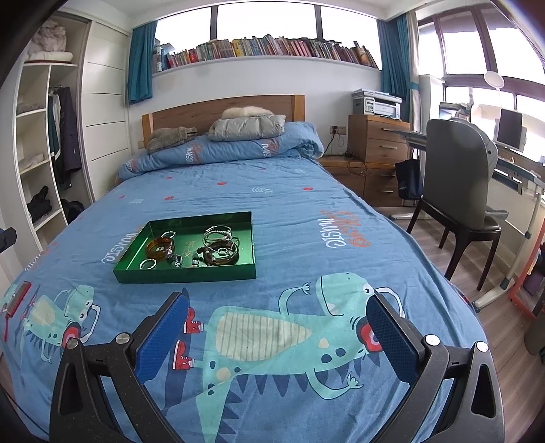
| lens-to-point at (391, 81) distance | 148.1 centimeters. |
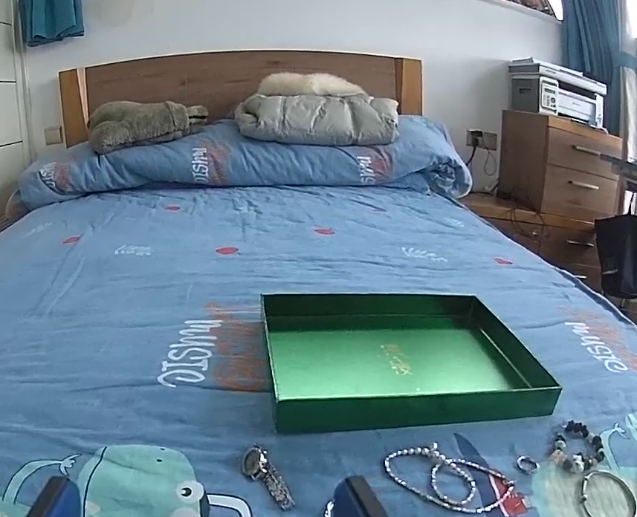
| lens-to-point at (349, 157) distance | 152.4 centimeters. |
